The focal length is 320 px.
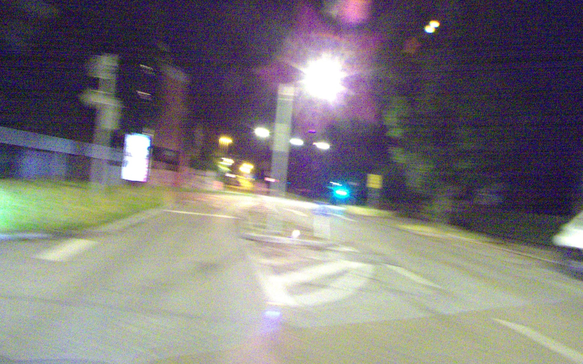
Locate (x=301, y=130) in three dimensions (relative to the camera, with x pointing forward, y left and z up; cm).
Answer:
(7813, -254, 1205)

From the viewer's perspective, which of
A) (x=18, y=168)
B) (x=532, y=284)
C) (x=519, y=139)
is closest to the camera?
(x=532, y=284)

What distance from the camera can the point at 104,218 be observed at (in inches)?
303

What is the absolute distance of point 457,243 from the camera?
12.9m

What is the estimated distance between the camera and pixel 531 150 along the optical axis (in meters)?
23.9

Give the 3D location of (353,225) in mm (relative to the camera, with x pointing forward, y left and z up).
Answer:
(15761, -3047, -2051)

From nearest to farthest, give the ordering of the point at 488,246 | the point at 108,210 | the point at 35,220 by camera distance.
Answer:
1. the point at 35,220
2. the point at 108,210
3. the point at 488,246

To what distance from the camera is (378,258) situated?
771cm

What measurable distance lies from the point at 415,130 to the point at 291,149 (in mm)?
50425

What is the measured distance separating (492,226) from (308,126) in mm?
63552

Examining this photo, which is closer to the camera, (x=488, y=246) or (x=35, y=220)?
(x=35, y=220)

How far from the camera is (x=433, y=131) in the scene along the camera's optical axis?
15.2 meters

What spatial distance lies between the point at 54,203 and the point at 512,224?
18466 mm

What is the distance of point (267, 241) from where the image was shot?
8.44m

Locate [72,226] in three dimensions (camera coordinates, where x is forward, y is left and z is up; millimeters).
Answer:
(6511, 4360, -847)

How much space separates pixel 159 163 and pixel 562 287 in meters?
33.9

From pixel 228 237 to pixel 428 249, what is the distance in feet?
20.7

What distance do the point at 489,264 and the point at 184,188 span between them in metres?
28.6

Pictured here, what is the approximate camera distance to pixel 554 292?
623 centimetres

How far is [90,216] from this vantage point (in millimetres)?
6991

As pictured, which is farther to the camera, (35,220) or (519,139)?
(519,139)

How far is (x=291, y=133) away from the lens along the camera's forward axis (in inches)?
3107

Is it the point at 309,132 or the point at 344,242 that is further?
the point at 309,132
